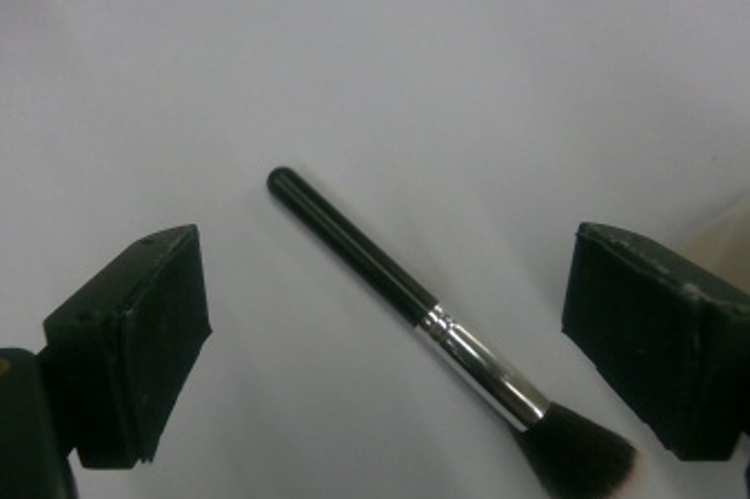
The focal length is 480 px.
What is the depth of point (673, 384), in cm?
7.4
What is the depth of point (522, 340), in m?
0.160
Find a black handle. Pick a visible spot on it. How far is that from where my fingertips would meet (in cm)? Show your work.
Where the fingertips would meet: pixel (390, 294), depth ≈ 11.2 cm
Black handle: pixel (367, 260), depth ≈ 16.2 cm
Ahead = object depth - fingertip depth = 16.2 - 11.2 = 5.0 cm
Right of the fingertips ≈ -0.4 cm
Down from the fingertips ≈ -0.8 cm
Distance = √(ahead² + right² + down²) = √(5.0² + (-0.4)² + (-0.8)²) = 5.1 cm
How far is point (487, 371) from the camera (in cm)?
15.0
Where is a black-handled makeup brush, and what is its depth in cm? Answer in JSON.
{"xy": [580, 455], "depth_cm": 13.9}
